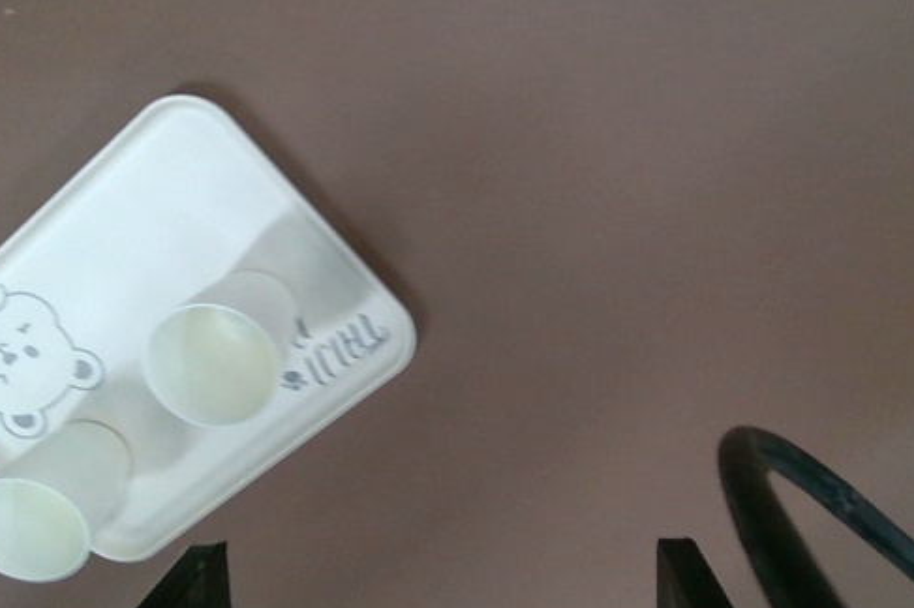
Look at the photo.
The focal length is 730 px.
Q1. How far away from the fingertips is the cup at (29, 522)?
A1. 37.8 centimetres

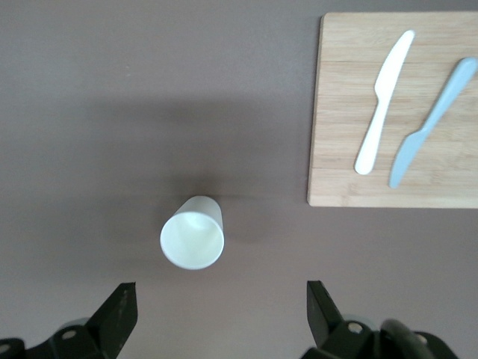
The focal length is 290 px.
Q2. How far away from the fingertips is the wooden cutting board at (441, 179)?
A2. 36.7 centimetres

